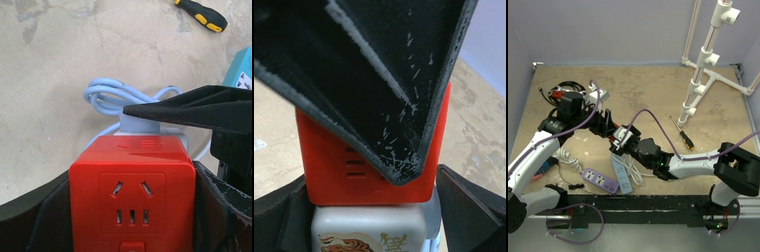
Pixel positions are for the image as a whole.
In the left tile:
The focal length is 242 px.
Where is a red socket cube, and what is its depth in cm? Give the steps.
Position in the image: (131, 196)
Endpoints: (70, 196), (194, 196)
Span in the image = 194 - 70 = 124 px
True span ≈ 5.6 cm
Depth = focal length * true span / span in the image = 242 * 5.6 / 124 = 10.9 cm
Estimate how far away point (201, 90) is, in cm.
19.4
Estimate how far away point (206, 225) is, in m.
0.096
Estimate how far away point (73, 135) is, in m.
0.315
